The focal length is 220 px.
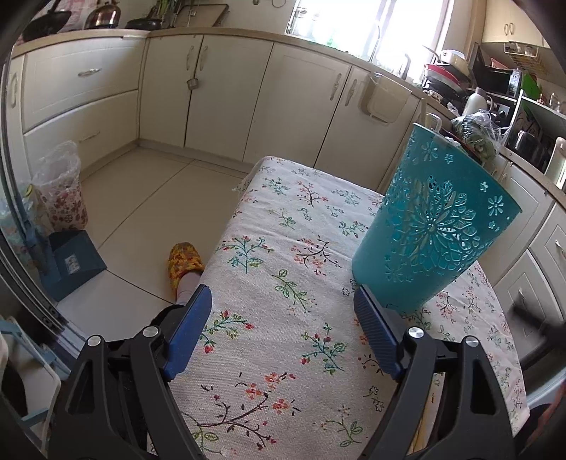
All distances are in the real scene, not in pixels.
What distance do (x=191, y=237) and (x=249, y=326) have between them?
68.4 centimetres

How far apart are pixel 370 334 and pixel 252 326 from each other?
9.0 centimetres

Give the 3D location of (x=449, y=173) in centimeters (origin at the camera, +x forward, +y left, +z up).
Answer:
(10.9, -11.2, 3.8)

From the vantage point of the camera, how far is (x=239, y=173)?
3.828 feet

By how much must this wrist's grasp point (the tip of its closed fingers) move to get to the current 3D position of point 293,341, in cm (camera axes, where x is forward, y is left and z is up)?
(1.4, -0.9, -4.6)

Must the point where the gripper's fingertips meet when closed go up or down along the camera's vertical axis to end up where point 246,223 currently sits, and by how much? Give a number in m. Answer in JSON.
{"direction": "up", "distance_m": 0.042}

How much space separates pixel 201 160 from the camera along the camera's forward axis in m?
1.155

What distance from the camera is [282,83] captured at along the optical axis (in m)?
0.841

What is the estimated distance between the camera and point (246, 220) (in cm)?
22.9

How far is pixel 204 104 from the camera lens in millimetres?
939

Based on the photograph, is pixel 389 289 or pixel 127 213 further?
pixel 127 213

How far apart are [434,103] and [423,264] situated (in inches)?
42.64

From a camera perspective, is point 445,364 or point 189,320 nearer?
point 445,364

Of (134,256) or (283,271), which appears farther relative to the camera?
(134,256)

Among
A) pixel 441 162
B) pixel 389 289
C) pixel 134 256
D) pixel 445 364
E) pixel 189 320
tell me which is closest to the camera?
pixel 445 364

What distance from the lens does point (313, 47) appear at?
710mm

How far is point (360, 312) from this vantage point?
0.324ft

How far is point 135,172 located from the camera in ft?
3.071

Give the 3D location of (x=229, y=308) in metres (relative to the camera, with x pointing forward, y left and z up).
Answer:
(0.150, 0.038, -0.057)

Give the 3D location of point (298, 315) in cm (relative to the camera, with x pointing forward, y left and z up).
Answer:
(16.4, -1.3, -6.7)

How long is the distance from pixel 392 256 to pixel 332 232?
101mm

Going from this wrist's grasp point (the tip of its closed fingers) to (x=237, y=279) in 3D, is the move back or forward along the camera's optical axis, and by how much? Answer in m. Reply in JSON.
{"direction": "forward", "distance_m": 0.041}

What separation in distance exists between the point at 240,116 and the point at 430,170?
3.426 feet

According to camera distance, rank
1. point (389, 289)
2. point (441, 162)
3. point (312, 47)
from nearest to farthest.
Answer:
point (441, 162), point (389, 289), point (312, 47)

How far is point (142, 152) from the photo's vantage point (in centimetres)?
108.7

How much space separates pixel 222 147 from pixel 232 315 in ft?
3.638

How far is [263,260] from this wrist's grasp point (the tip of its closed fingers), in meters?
0.067
